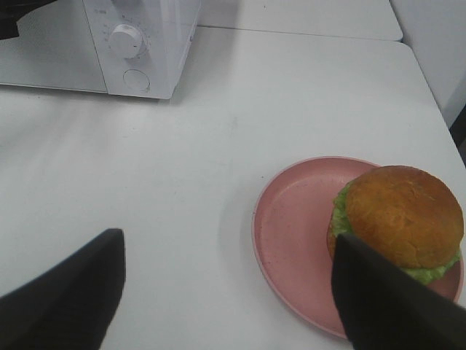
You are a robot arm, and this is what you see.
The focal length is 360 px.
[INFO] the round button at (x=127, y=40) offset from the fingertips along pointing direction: 35 centimeters
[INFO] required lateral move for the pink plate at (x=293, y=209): Right
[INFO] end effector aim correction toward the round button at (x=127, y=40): 12 centimeters left; 5 centimeters up
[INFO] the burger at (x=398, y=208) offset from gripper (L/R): 14 centimeters right
